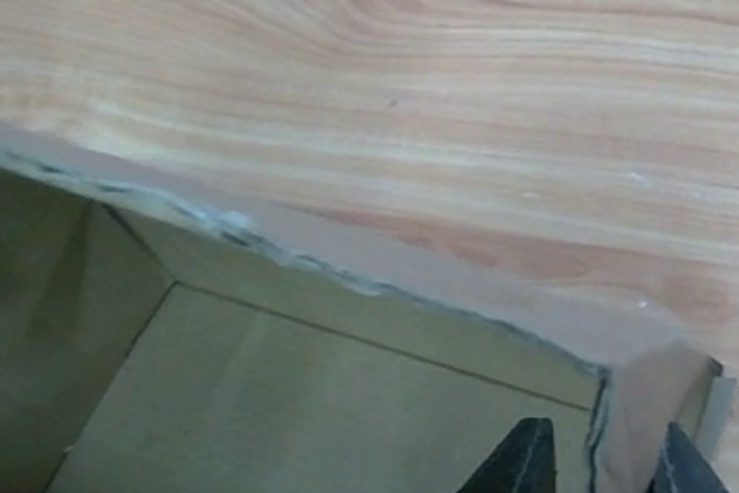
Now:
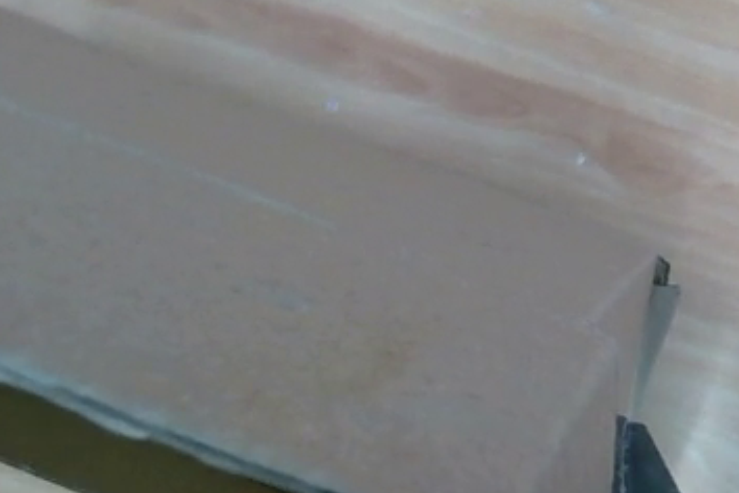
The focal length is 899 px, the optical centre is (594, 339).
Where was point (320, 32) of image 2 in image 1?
[400, 230]
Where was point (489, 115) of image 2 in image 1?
[555, 278]
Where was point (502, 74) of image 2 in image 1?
[562, 241]
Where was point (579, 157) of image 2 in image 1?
[640, 302]
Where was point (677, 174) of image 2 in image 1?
[733, 303]
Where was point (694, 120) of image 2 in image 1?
out of view
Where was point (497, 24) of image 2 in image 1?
[554, 201]
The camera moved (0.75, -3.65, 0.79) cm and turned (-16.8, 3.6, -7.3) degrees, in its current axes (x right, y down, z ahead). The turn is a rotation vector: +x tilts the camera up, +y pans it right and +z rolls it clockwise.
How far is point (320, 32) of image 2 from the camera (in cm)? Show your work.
Same point in image 1: (400, 230)
Lens distortion: small
Without the rotation = (400, 230) rotated by (16.8, -3.6, 7.3) degrees = (355, -91)
Parallax in y = -91 − 32 = -123 px
Pixels from centre = -91 − 339 = -430 px
Depth = (focal length × move down − pixels from centre × move ahead) / parallax = (899 × (-3.65) − (-430) × 0.79) / (-123) = (-3281.35 − (-339.7)) / (-123) = -2941.65 / (-123) = 23.9 cm
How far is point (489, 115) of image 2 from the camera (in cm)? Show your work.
Same point in image 1: (555, 278)
Lens distortion: small
Without the rotation = (555, 278) rotated by (16.8, -3.6, 7.3) degrees = (520, -9)
Parallax in y = -9 − 115 = -124 px
Pixels from centre = -9 − 339 = -348 px
Depth = (focal length × move down − pixels from centre × move ahead) / parallax = (899 × (-3.65) − (-348) × 0.79) / (-124) = (-3281.35 − (-274.92)) / (-124) = -3006.43 / (-124) = 24.2 cm
